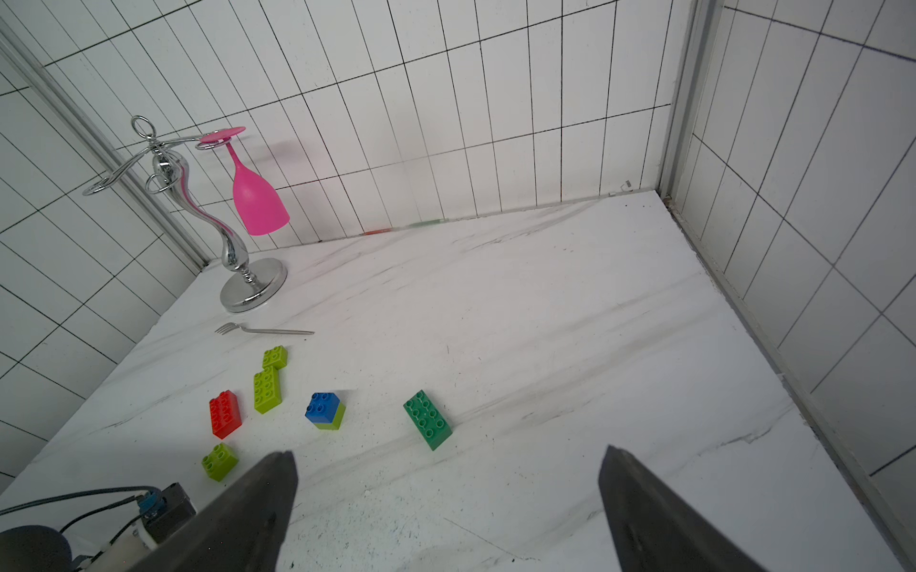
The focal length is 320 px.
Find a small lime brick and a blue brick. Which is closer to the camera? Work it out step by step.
Small lime brick: pixel (268, 398), depth: about 48.3 cm
Blue brick: pixel (326, 402), depth: about 43.1 cm
Depths: 43.1 < 48.3
Closer to the camera: blue brick
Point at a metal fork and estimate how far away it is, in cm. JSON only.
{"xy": [230, 326], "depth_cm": 65.1}
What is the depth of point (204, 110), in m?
0.650
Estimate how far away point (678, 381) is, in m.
0.378
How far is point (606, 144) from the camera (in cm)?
60.8
